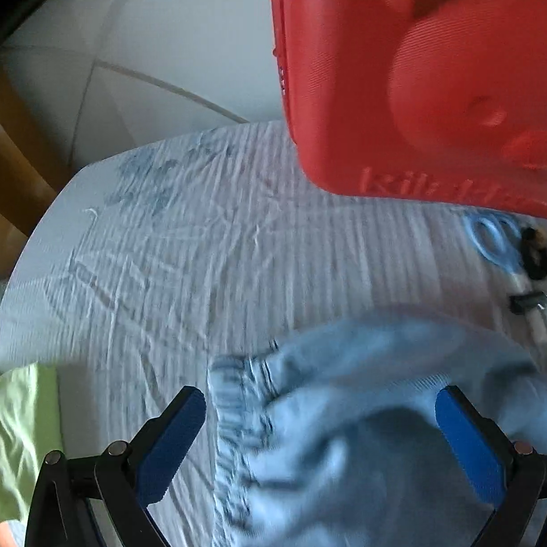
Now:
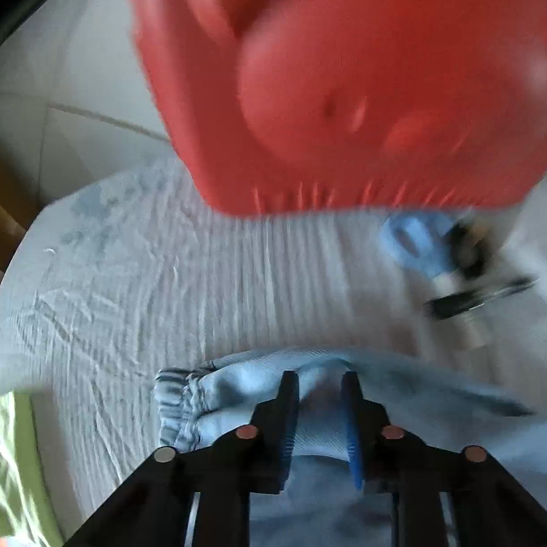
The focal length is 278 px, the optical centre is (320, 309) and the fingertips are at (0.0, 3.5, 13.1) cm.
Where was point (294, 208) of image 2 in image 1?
[396, 193]
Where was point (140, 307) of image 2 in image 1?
[212, 276]
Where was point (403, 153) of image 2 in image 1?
[509, 163]
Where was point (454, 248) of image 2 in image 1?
[524, 251]
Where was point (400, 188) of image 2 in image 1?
[490, 191]
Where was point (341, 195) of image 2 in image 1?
[440, 188]
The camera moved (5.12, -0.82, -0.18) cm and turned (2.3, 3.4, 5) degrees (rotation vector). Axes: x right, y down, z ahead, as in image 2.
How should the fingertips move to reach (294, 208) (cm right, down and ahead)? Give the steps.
Same point in image 1: (396, 193)
Lens distortion: too large to triangulate
Depth by eye ≈ 19.5 cm
Right of the camera ≈ -1.9 cm
Down from the camera ≈ -7.4 cm
Offset = (right, down, depth) − fingertips = (-1.9, -7.4, 19.5) − (0.0, 3.5, 13.1) = (-1.9, -10.9, 6.4) cm
Would the fingertips close on that exact spot? no
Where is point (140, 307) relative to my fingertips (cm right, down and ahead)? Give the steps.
Same point in image 1: (212, 276)
Lens distortion: too large to triangulate
Depth by eye ≈ 18.8 cm
Right of the camera ≈ -14.3 cm
Down from the camera ≈ -0.1 cm
Offset = (right, down, depth) − fingertips = (-14.3, -0.1, 18.8) − (0.0, 3.5, 13.1) = (-14.3, -3.6, 5.7) cm
Would the fingertips close on that exact spot? no
